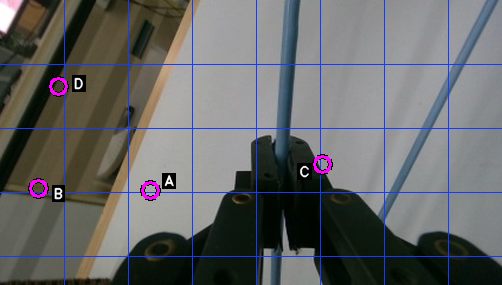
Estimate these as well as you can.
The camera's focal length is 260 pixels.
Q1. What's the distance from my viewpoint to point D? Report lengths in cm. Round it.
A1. 115 centimetres

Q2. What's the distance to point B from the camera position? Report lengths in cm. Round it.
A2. 114 centimetres

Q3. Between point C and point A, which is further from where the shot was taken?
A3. point A

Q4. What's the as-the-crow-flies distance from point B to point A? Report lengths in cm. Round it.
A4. 113 centimetres

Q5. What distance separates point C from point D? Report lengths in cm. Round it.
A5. 136 centimetres

